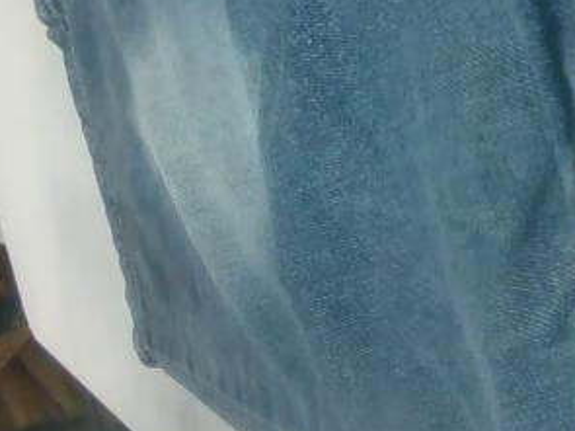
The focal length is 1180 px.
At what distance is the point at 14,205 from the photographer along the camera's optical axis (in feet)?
3.06

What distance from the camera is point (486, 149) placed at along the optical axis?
0.24 meters

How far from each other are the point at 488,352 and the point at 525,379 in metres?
0.01

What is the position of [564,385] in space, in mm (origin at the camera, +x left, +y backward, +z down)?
(-56, -237, 34)

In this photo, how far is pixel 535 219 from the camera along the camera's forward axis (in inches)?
9.09

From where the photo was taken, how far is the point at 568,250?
223 millimetres

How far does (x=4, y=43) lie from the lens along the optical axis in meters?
0.79

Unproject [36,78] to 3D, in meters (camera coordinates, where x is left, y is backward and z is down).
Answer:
(0.149, -0.724, -0.082)

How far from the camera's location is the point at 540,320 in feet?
0.78

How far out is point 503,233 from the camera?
24.1cm

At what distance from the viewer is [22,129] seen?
0.81 meters

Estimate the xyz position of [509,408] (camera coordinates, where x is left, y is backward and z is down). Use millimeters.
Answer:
(-48, -256, 42)

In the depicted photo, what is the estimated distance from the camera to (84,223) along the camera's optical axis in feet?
2.34
